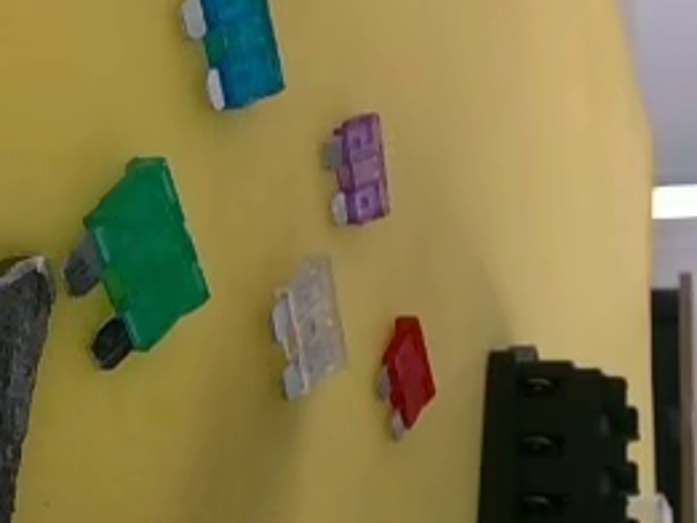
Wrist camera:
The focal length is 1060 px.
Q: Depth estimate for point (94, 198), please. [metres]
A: Around 0.115 metres
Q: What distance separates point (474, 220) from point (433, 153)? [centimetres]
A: Around 3.9 centimetres
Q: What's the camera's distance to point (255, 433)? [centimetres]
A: Around 14.8 centimetres
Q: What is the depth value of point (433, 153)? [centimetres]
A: Around 24.1 centimetres
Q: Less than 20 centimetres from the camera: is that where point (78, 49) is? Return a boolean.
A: True
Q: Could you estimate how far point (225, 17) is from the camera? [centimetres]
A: Around 13.8 centimetres
